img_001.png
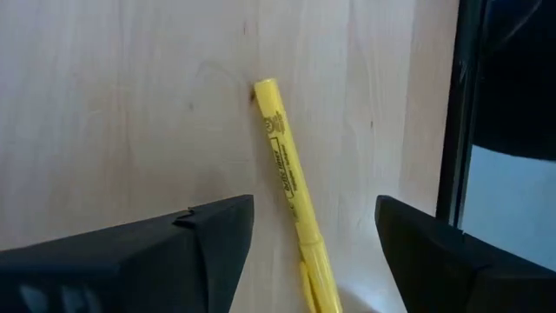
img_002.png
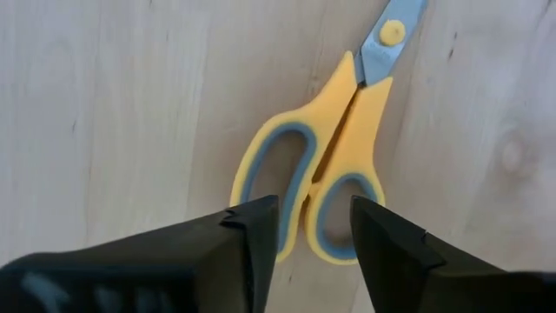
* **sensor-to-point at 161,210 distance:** 122 mm
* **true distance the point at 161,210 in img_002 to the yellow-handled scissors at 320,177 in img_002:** 71 mm
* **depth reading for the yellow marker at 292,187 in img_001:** 117 mm
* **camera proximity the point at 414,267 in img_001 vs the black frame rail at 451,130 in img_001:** the point at 414,267 in img_001
